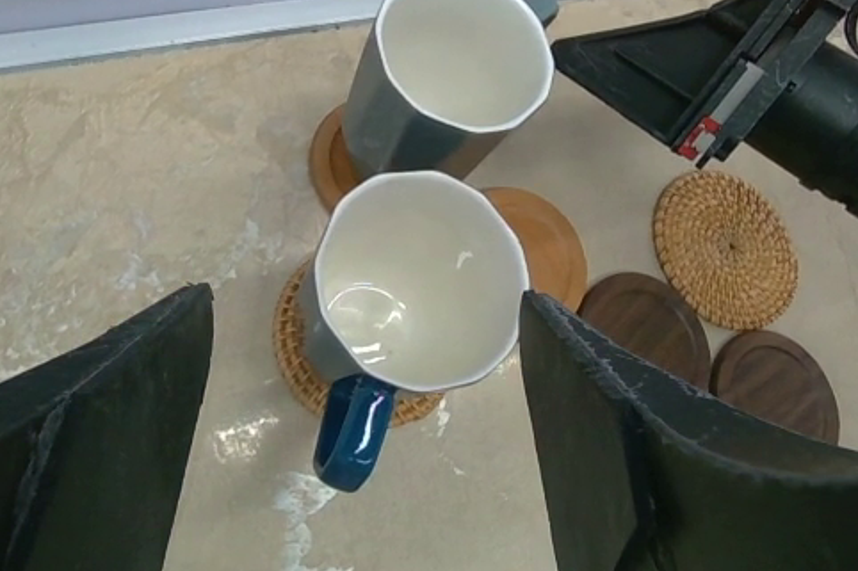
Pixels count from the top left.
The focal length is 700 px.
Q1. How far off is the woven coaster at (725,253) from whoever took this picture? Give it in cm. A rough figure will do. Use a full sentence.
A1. From the viewpoint of this photo, the woven coaster at (725,253) is 45 cm away.

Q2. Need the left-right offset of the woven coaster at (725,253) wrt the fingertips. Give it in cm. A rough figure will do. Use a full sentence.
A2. Taken left-right from the claw, the woven coaster at (725,253) is located 22 cm right.

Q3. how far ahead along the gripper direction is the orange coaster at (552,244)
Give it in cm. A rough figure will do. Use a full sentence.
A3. Along where the gripper points, the separation between its tips and the orange coaster at (552,244) is 17 cm.

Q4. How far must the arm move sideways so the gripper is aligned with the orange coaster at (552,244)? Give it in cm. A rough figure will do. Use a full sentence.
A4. Measured left/right from the fingertips, the orange coaster at (552,244) sits 10 cm right.

